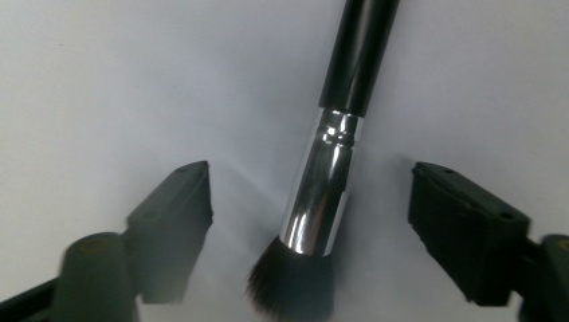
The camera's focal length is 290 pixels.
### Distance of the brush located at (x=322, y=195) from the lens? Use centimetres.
Depth: 10.0 centimetres.

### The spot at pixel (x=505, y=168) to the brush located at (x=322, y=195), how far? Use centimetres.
Roughly 6.7 centimetres.

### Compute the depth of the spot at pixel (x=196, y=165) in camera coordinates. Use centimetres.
Roughly 9.3 centimetres.

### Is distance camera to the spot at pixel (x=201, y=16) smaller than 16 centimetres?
yes

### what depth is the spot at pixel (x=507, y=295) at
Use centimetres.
Its depth is about 6.4 centimetres.

